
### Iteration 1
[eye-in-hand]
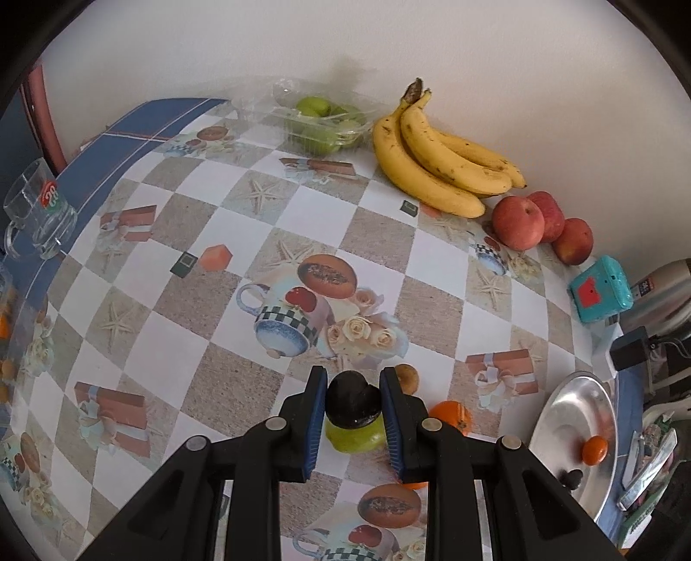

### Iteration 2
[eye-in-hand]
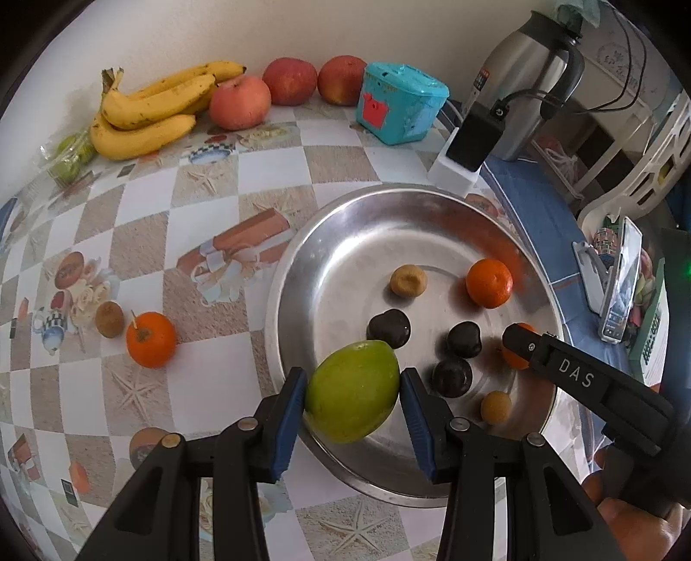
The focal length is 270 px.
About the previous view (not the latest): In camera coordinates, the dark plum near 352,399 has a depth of 4.5 in.
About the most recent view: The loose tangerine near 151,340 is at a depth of 5.0 in.
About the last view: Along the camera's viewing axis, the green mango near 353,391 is 4.1 in out.
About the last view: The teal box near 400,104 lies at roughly 8.3 in from the camera.
